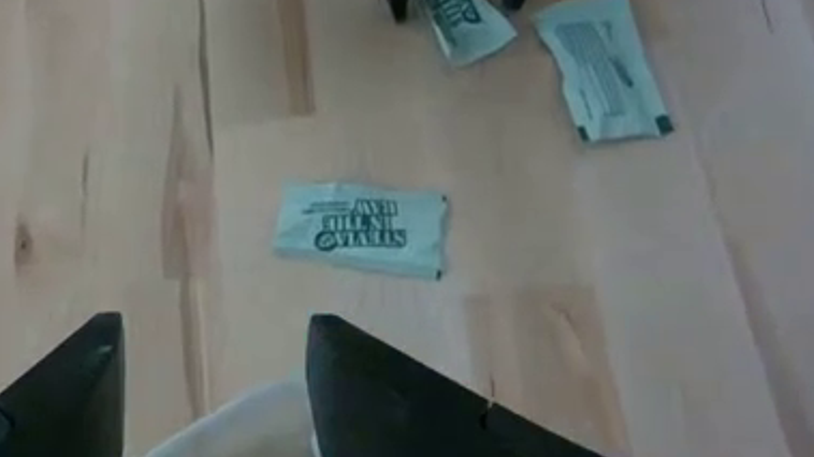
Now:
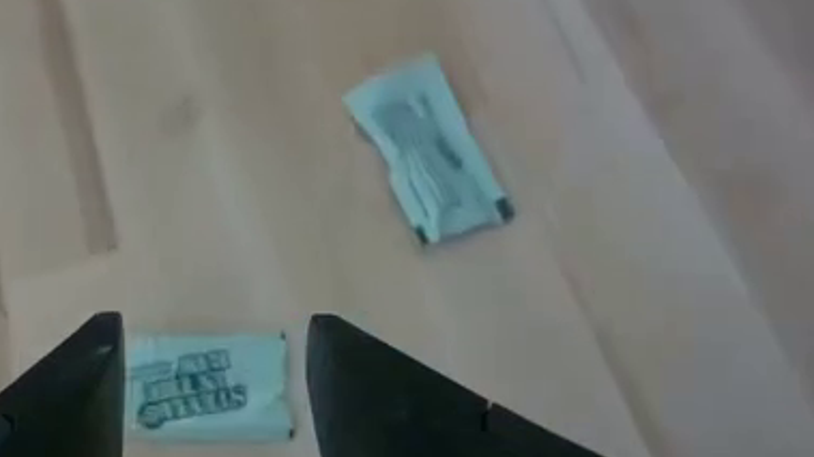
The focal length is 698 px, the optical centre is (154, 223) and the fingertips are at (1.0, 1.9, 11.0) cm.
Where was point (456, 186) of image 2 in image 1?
[623, 99]
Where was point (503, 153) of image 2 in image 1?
[673, 79]
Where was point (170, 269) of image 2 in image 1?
[357, 133]
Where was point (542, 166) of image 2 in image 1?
[709, 95]
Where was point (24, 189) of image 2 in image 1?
[242, 58]
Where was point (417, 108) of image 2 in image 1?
[601, 31]
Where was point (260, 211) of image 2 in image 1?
[442, 98]
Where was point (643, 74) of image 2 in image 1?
out of view
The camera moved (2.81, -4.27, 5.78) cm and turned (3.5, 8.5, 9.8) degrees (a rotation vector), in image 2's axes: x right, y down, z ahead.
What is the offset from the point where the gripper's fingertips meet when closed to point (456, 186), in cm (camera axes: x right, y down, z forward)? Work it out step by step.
In image 1: (623, 99)
Lens distortion: small
With the camera's turn undone = (623, 99) rotated by (-3.5, -8.5, -9.8) degrees = (460, 88)
Parallax in y = 88 - 186 = -98 px
Pixels from centre = 88 - 223 = -135 px
Depth = (focal length · move down - pixels from centre · move ahead) / parallax = (698 · (-4.27) - (-135) · 5.78) / (-98) = (-2980.46 - (-780.3)) / (-98) = -2200.16 / (-98) = 22.5 cm
Right of the camera = (x - centre x) · depth / focal length = (456 - 154) · 22.5 / 698 = 9.7 cm
Down from the camera = (y - centre y) · depth / focal length = (186 - 223) · 22.5 / 698 = -1.2 cm
Offset = (right, down, depth) - fingertips = (9.7, -1.2, 22.5) - (1.0, 1.9, 11.0) = (8.7, -3.1, 11.5) cm
Between the fingers? no
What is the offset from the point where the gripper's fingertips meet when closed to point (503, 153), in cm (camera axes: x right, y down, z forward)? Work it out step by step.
In image 1: (673, 79)
Lens distortion: small
With the camera's turn undone = (673, 79) rotated by (-3.5, -8.5, -9.8) degrees = (498, 64)
Parallax in y = 64 - 153 = -89 px
Pixels from centre = 64 - 223 = -159 px
Depth = (focal length · move down - pixels from centre · move ahead) / parallax = (698 · (-4.27) - (-159) · 5.78) / (-89) = (-2980.46 - (-919.02)) / (-89) = -2061.44 / (-89) = 23.2 cm
Right of the camera ≈ 11.8 cm
Down from the camera ≈ -2.4 cm
Offset = (right, down, depth) - fingertips = (11.8, -2.4, 23.2) - (1.0, 1.9, 11.0) = (10.8, -4.3, 12.2) cm
Between the fingers? no
